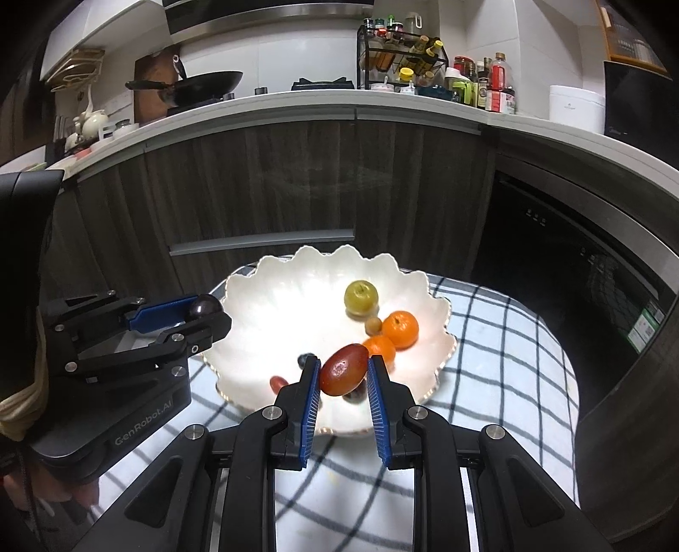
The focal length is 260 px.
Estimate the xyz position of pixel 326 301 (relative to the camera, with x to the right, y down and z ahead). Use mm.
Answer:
(-24, 13, 385)

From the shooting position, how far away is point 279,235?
71.6 cm

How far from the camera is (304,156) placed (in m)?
0.589

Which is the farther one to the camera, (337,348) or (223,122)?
(223,122)

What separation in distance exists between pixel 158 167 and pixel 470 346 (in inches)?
32.73

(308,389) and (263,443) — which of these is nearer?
(263,443)

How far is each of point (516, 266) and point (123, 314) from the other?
75.1cm

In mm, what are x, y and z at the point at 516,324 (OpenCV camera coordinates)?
(270, 49, 341)

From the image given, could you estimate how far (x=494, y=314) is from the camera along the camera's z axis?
1.195 feet

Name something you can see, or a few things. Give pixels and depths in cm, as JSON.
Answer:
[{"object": "red fruit", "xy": [343, 369], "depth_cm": 11.5}, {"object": "checked cloth", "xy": [501, 374], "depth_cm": 27.7}]

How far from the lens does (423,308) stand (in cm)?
32.0

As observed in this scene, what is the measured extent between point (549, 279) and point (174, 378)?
0.653 m

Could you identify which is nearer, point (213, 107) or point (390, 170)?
point (213, 107)

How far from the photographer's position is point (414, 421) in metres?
0.074

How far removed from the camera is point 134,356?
0.289 ft

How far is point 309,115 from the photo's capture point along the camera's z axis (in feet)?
1.715

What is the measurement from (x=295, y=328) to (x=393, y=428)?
28.5 cm

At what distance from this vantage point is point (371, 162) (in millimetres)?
614
